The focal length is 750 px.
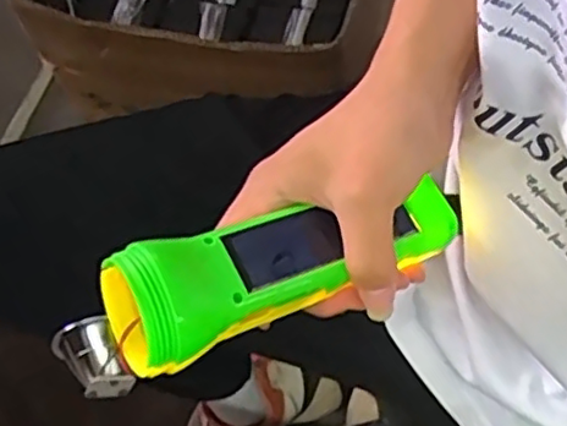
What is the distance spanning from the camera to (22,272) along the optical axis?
63.4 cm

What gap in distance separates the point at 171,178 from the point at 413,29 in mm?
315

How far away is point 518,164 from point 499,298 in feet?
0.237

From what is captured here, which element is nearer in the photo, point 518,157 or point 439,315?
point 518,157

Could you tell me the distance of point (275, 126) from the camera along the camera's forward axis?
566mm

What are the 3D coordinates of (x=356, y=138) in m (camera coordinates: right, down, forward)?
(0.031, -0.032, 0.320)

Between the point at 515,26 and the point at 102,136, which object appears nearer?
the point at 515,26

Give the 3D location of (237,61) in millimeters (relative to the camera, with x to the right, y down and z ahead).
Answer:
(-49, -163, 809)

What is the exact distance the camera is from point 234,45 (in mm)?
805

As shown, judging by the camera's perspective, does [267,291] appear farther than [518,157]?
No

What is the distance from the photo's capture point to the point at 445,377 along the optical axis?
455 mm

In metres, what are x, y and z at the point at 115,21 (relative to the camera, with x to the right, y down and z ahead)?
(-0.189, -0.216, 0.851)

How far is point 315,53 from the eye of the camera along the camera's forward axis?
0.811 metres

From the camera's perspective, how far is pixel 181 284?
300 mm

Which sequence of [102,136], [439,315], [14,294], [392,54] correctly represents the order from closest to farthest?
[392,54] → [439,315] → [102,136] → [14,294]

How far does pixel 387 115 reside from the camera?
0.327m

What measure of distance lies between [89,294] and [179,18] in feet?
1.172

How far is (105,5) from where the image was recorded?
86.1cm

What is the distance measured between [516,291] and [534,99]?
0.101 metres

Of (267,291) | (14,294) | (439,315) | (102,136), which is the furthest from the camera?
(14,294)

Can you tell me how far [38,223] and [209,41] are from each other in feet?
0.990

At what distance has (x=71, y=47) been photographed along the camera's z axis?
2.988 feet

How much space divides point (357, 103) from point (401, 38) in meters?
0.042
